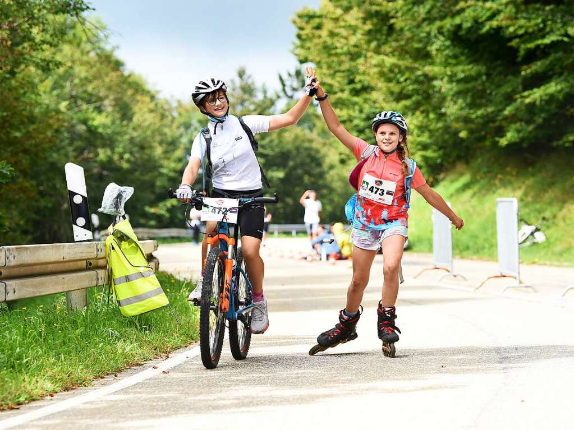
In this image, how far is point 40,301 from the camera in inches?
1084

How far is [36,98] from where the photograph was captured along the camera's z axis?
5347 centimetres

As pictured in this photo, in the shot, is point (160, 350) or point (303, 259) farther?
point (303, 259)

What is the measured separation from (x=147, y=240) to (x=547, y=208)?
32.9m

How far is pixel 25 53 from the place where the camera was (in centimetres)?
3641

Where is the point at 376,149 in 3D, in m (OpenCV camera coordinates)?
(0.72, -0.53, 15.43)

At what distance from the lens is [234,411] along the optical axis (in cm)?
1084

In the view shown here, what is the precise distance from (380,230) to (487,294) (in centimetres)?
1274

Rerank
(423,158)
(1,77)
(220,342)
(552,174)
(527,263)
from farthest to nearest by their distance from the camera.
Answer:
(423,158) > (552,174) > (527,263) > (1,77) > (220,342)

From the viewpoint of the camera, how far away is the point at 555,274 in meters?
36.0

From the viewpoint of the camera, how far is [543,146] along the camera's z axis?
2399 inches

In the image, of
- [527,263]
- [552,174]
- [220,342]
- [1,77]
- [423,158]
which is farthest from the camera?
[423,158]

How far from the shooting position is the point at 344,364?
47.9 ft

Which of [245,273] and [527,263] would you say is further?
[527,263]

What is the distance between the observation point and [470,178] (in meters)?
66.9

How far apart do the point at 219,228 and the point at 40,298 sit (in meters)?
14.1

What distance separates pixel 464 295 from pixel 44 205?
28.5 m

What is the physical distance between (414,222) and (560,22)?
2448 cm

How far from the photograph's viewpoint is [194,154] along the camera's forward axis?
1484cm

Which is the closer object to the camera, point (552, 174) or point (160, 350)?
point (160, 350)

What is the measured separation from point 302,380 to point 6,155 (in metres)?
27.7

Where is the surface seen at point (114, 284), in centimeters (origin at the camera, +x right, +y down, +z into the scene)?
(-151, 61, 1675)

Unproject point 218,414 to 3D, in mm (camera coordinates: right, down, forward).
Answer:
(-384, 1120, 10680)
